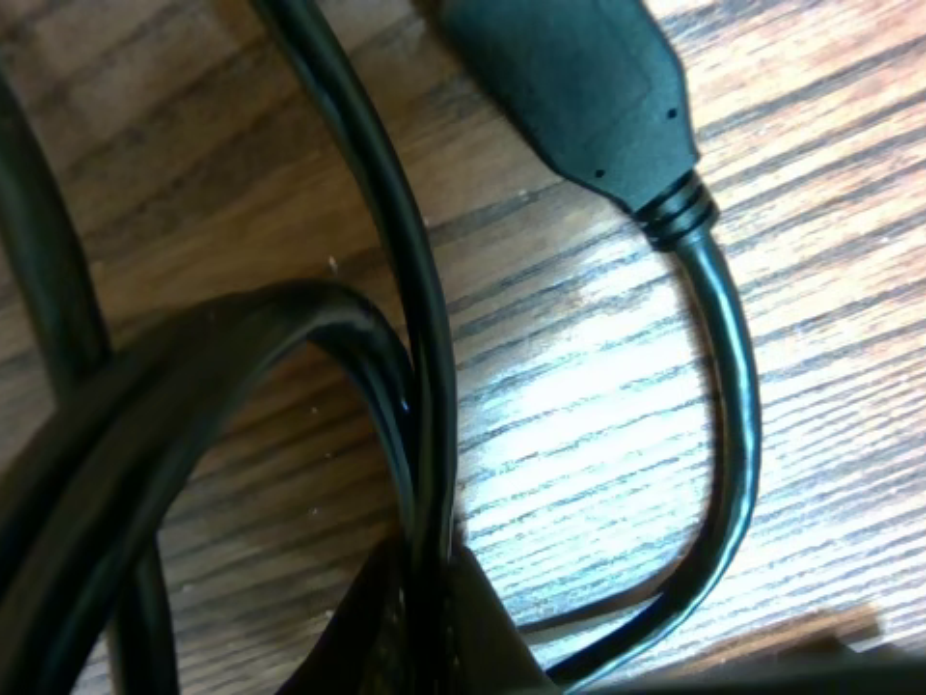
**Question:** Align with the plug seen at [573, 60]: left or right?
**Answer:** right

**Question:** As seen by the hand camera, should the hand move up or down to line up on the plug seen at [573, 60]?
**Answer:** up

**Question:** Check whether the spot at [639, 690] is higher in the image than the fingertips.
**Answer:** no

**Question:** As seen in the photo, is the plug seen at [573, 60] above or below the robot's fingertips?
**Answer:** above

